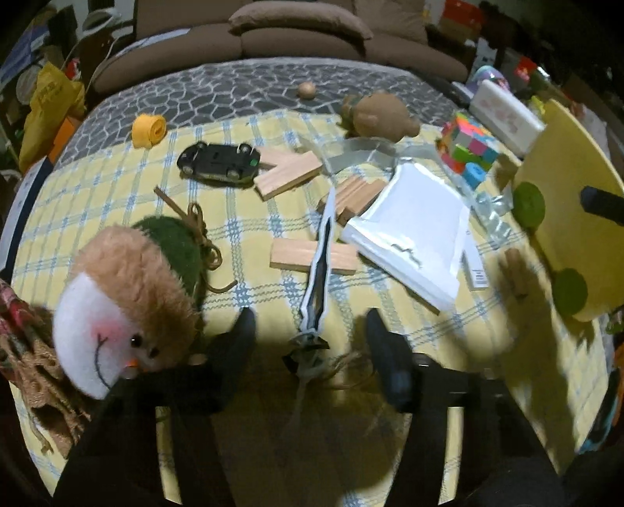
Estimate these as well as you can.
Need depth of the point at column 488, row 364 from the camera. 126 millimetres
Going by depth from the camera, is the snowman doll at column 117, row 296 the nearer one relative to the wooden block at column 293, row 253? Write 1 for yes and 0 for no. 1
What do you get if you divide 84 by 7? 12
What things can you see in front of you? I can see a plush with a smiling white face, a dark toy car, wooden blocks, a white packet, a colourful cube, a brown plush and a sofa behind them.
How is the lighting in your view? The cloth is moderately lit, with shadows across the lower part and a darker background around the edges.
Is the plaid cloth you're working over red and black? No, it's yellow with blue and white.
